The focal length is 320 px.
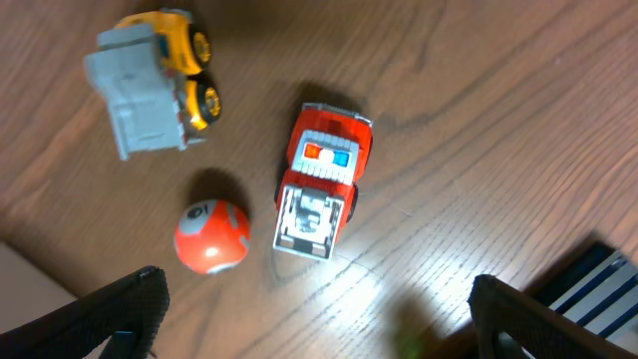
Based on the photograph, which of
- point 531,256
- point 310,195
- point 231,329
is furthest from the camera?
point 231,329

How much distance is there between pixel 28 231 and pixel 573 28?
0.503 meters

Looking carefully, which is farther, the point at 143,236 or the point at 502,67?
the point at 143,236

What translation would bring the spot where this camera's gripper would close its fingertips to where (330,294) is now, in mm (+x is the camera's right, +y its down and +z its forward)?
(13, 72, 201)

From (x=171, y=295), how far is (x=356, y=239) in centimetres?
18.3

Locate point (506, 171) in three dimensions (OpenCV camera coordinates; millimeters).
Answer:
(159, -6, 267)

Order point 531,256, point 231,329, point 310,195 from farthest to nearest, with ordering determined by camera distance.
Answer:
point 231,329
point 531,256
point 310,195

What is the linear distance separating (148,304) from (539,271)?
311mm

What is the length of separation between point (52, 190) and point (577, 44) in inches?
18.24

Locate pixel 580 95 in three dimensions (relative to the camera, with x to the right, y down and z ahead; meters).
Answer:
(0.210, -0.066, 0.254)

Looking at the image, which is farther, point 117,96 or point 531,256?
point 531,256

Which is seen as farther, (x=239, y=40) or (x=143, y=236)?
(x=143, y=236)

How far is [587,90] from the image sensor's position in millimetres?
253

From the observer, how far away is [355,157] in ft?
0.671

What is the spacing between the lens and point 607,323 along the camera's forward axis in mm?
266

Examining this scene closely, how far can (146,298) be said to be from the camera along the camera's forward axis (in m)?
0.087

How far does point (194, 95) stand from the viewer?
0.235 meters

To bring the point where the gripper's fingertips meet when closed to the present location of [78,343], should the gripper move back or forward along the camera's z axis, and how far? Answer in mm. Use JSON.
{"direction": "back", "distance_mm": 31}

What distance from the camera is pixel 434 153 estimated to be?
269 millimetres

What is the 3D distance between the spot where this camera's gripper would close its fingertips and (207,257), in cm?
16.4

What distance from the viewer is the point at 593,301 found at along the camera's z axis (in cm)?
26.6

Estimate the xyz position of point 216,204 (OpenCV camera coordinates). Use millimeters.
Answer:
(-77, 21, 251)

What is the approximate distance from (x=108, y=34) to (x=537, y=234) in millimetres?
359

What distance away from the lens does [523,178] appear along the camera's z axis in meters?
0.267

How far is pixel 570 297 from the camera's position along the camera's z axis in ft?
0.878

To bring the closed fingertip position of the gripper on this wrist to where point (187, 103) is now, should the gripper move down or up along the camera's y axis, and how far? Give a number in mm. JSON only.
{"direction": "up", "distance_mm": 88}

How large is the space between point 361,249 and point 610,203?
0.210m
